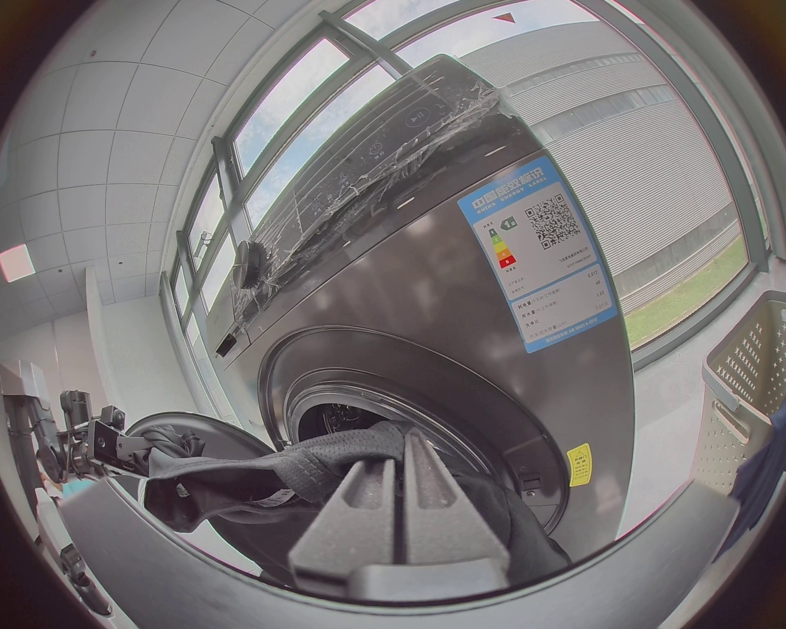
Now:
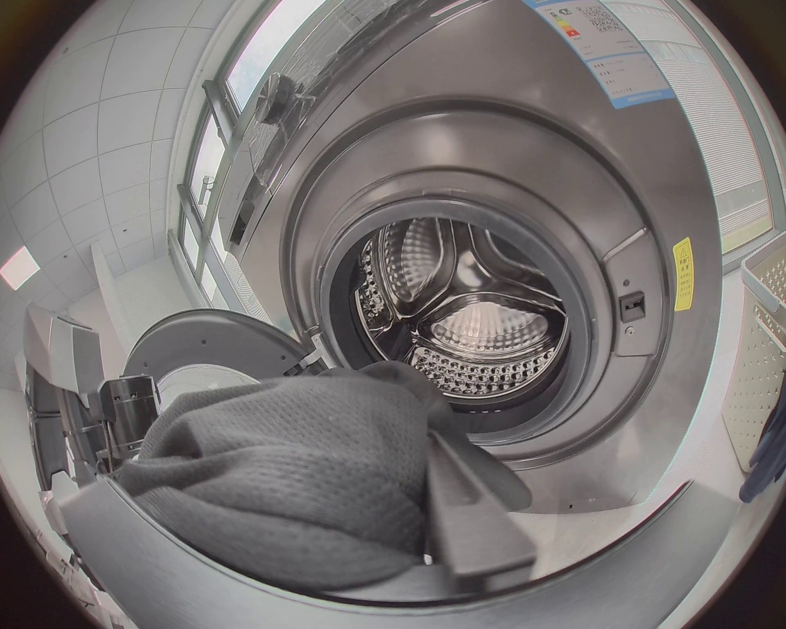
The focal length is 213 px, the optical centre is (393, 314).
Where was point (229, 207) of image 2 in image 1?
[215, 325]
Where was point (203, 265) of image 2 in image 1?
[191, 314]
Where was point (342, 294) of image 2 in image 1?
[311, 423]
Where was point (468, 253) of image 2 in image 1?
hidden
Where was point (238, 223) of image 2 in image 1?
[223, 344]
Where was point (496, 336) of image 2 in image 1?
hidden
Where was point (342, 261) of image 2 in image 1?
[308, 411]
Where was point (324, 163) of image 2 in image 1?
[291, 340]
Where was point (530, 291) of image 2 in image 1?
hidden
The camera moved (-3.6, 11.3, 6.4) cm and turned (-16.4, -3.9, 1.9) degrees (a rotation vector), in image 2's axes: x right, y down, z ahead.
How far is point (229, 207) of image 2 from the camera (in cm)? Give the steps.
In image 1: (215, 325)
Lens distortion: too large to triangulate
Depth by eye ≈ 27.1 cm
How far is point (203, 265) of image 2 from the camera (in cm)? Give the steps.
In image 1: (191, 314)
Lens distortion: too large to triangulate
Depth by eye ≈ 231.9 cm
